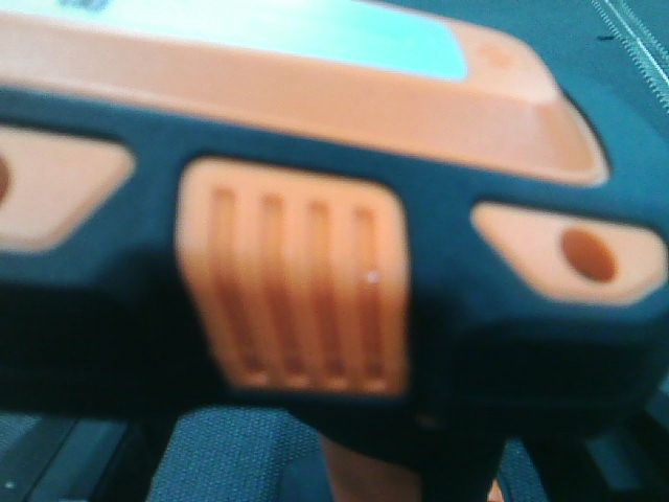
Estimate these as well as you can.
Q: Which is farther from the spot the photo was taken from, the spot at (330, 277) or the spot at (575, 58)?
A: The spot at (575, 58)
Q: Work out how far the spot at (614, 373) is from the camera's viewpoint.
A: Around 4.7 centimeters
Q: Depth of the spot at (207, 426) from the viewer?
A: Around 21.8 centimeters
Q: Say how far the spot at (123, 484) is from the spot at (207, 426).
A: Around 15.6 centimeters
Q: I'm wondering how far the spot at (575, 58) is from the spot at (164, 440).
A: Around 44.6 centimeters
Q: Camera-to-spot at (123, 484) range?
A: Around 7.1 centimeters
